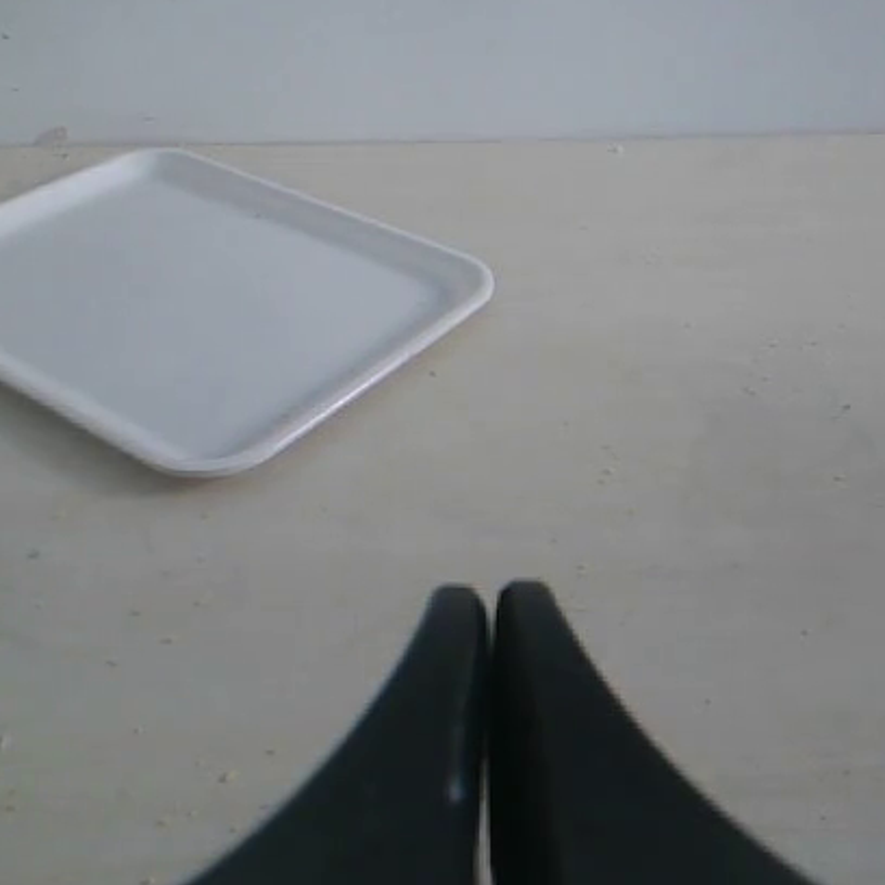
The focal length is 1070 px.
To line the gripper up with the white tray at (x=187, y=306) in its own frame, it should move 141 mm left and 73 mm down.
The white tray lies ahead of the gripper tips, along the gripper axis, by 382 mm.
